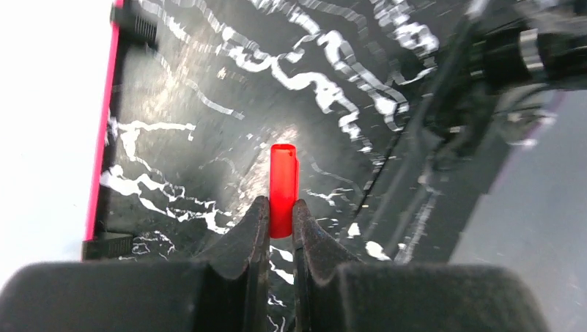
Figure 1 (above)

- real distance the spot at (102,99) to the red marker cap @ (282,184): 144 mm
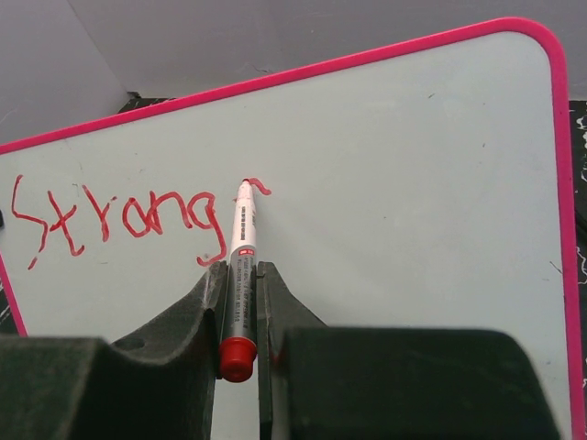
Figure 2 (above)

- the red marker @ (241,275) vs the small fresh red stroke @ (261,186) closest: the red marker
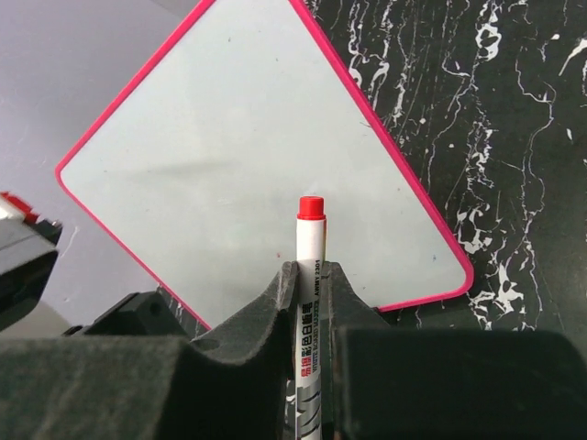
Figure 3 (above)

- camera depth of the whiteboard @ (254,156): 307 mm
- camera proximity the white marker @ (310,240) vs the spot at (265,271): the white marker @ (310,240)
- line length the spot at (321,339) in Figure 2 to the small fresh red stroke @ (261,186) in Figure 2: 189 mm
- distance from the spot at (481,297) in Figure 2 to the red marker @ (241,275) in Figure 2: 143 mm
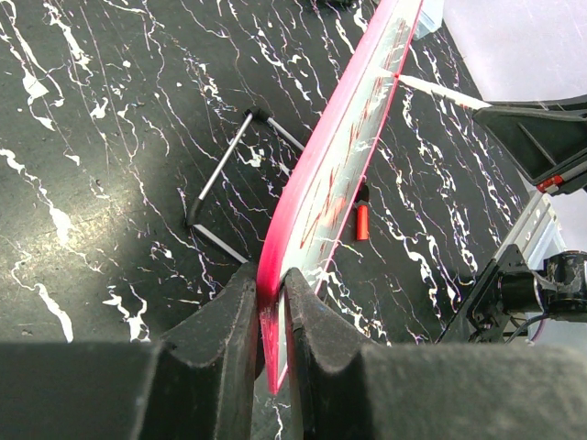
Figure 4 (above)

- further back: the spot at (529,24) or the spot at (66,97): the spot at (529,24)
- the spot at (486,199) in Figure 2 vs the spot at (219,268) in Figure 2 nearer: the spot at (219,268) in Figure 2
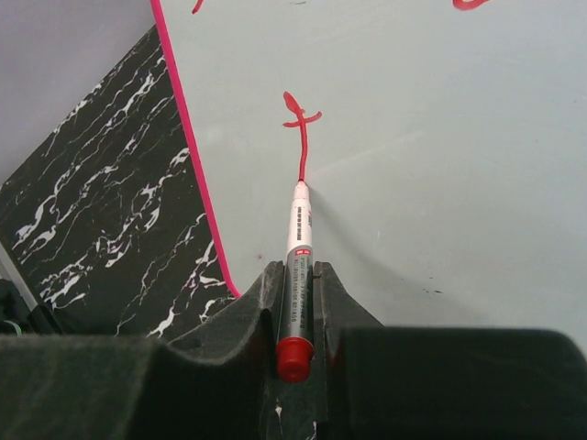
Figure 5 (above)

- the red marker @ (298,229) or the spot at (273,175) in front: the red marker @ (298,229)
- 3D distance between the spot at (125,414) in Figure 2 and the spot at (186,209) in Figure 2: 195 mm
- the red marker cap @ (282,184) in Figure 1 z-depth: 135 mm
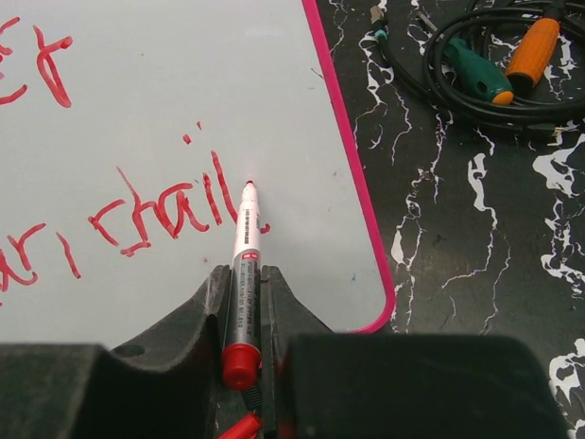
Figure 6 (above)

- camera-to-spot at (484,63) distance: 337 mm
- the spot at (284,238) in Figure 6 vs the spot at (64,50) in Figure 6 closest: the spot at (64,50) in Figure 6
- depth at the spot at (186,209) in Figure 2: 231 mm
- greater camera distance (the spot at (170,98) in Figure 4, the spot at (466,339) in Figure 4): the spot at (466,339) in Figure 4
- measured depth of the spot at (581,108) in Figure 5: 144 mm
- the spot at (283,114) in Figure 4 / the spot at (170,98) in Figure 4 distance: 128 mm
